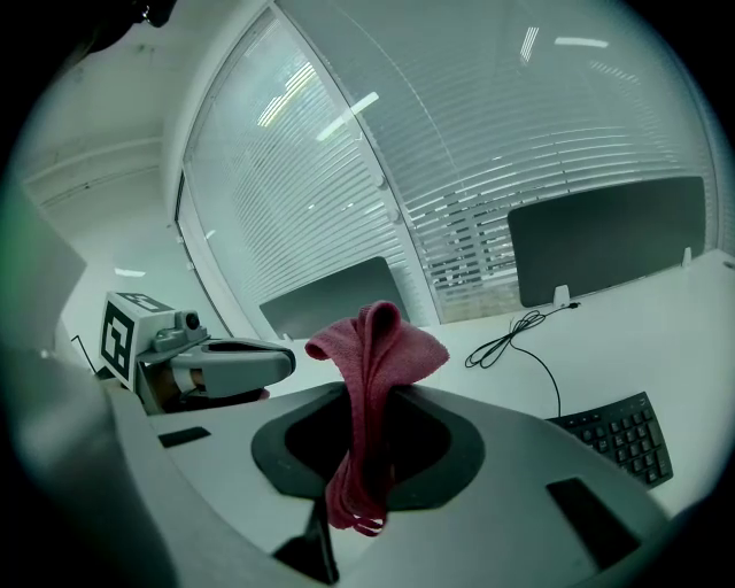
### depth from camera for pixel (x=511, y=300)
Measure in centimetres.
37.9 cm

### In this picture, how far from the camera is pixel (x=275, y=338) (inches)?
39.6 in

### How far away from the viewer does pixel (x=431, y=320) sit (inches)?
19.8 in

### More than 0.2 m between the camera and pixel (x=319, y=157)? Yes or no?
Yes

